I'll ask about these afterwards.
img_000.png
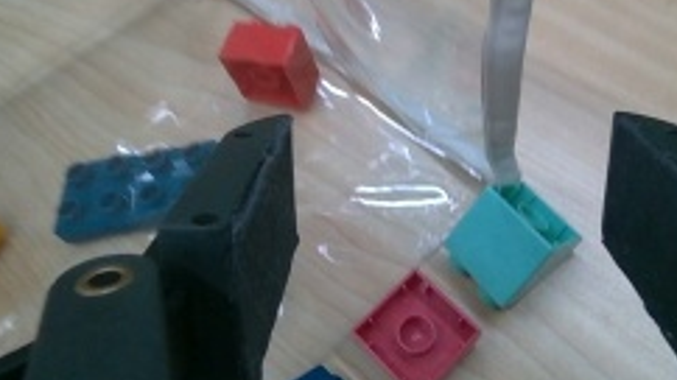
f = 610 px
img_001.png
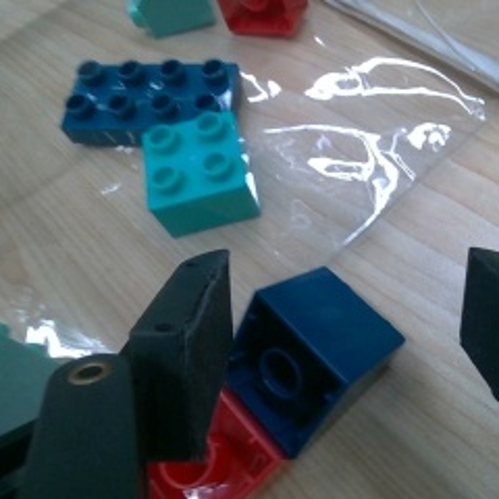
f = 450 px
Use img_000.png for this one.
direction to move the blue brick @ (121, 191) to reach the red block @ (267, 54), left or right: right
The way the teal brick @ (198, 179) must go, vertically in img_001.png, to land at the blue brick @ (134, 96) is up.
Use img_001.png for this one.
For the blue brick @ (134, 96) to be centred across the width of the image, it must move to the right.
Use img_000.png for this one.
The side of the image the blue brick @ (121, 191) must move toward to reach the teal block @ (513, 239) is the right.
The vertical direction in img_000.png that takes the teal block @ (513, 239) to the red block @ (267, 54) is up.
